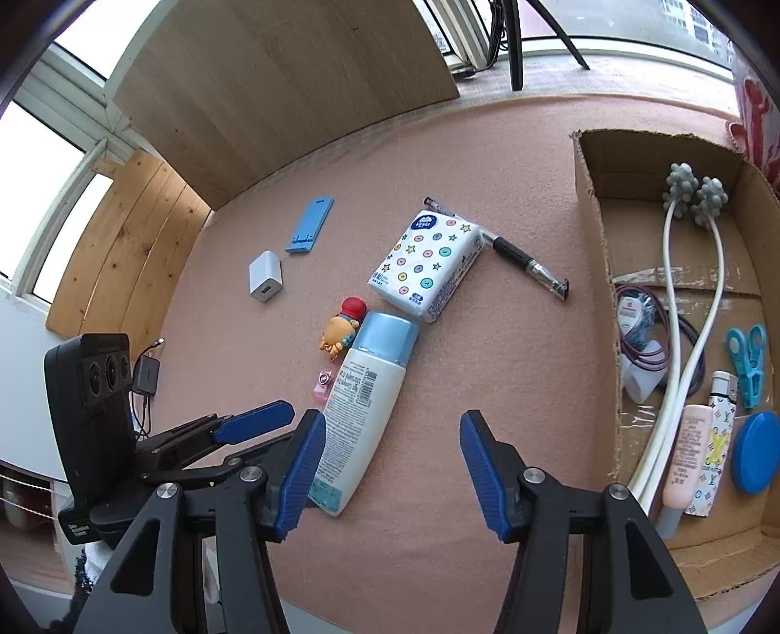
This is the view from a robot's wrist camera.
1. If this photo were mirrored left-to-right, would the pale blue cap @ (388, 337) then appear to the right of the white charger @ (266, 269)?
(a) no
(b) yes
(a) no
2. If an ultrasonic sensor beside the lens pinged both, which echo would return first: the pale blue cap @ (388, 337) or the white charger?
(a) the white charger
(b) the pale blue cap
(b) the pale blue cap
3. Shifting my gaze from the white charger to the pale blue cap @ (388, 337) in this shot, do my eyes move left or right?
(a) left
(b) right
(b) right
